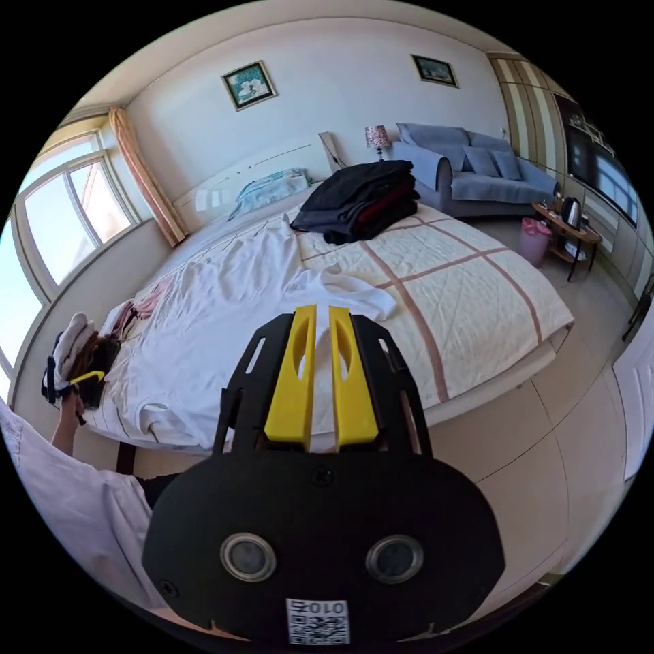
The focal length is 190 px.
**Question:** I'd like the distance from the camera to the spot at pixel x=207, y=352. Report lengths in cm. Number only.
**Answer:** 31.3

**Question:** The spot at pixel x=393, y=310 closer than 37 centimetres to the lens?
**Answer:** yep

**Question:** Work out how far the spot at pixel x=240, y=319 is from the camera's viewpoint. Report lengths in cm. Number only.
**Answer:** 33.7

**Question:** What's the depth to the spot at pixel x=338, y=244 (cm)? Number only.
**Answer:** 44.3

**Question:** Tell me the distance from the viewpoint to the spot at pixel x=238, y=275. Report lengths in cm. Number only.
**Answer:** 48.6

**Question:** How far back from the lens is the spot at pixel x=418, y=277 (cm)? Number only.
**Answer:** 27.4

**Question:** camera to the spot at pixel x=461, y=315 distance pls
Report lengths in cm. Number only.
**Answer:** 21.6

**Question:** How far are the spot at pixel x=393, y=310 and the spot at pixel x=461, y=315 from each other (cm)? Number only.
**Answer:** 9.4

